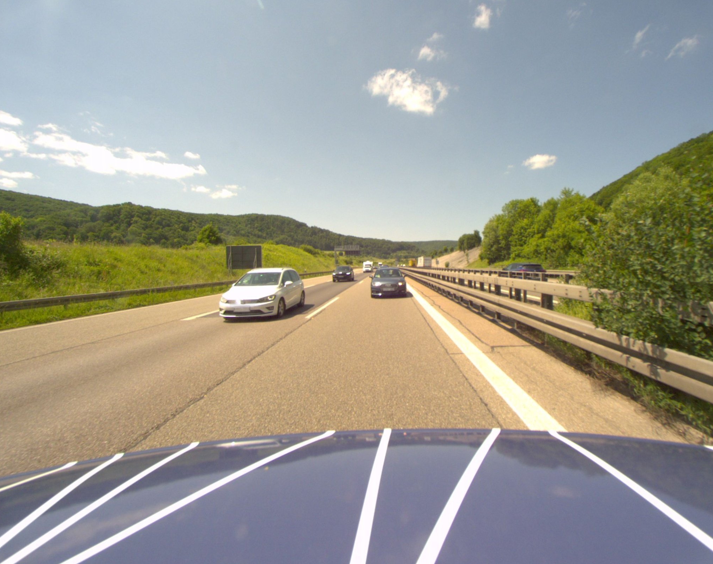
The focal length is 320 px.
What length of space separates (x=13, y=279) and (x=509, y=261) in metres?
59.8

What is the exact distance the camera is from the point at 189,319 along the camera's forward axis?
38.8ft

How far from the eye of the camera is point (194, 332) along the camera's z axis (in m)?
9.31

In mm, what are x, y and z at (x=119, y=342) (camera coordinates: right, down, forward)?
(-5701, 1438, 8566)

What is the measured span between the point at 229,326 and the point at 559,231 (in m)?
43.4

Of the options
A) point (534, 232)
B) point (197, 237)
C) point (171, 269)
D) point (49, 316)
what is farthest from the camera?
point (197, 237)

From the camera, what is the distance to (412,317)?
390 inches

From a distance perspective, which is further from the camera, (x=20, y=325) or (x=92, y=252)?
(x=92, y=252)

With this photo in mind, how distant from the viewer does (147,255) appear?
2640 cm

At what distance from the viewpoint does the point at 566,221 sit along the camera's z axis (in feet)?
134

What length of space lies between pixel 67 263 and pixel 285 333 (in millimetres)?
17113

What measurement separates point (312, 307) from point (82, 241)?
63.1 ft

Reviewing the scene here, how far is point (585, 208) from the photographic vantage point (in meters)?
41.1

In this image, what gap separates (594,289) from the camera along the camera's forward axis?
362 cm

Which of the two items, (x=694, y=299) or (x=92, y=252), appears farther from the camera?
(x=92, y=252)

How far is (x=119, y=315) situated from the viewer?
14096 mm

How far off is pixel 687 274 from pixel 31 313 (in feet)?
54.4

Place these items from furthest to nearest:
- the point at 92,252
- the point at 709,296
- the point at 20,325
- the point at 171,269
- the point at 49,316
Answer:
1. the point at 171,269
2. the point at 92,252
3. the point at 49,316
4. the point at 20,325
5. the point at 709,296

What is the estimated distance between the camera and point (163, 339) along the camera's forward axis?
8546 mm

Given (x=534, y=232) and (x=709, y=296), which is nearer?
(x=709, y=296)

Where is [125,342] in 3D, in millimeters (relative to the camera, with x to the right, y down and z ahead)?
(-5495, 1434, 8447)

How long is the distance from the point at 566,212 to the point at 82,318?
52240 millimetres

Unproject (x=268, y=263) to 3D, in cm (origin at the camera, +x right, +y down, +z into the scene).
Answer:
(-1192, -268, 4628)
